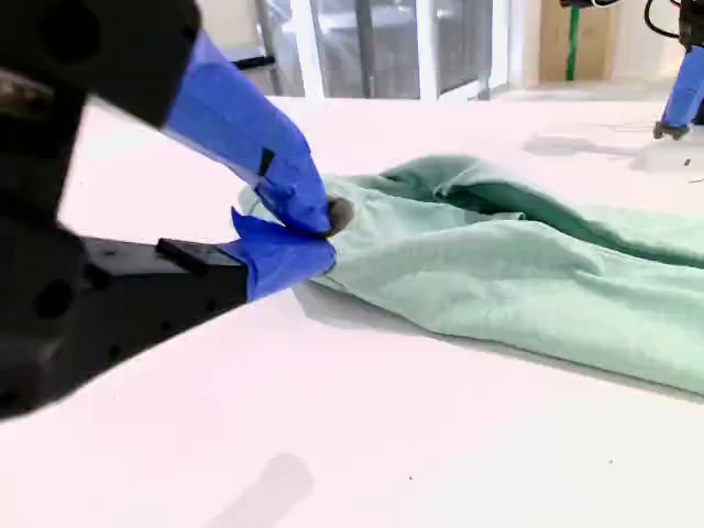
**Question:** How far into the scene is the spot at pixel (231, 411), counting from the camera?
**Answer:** I'd say 16.3 centimeters.

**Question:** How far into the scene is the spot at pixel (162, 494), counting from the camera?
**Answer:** I'd say 13.7 centimeters.

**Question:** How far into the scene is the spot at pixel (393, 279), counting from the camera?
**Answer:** I'd say 20.0 centimeters.

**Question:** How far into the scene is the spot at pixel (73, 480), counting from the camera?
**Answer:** I'd say 14.4 centimeters.

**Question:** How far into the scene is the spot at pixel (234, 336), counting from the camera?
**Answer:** I'd say 20.6 centimeters.

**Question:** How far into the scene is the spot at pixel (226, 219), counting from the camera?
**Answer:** I'd say 34.8 centimeters.

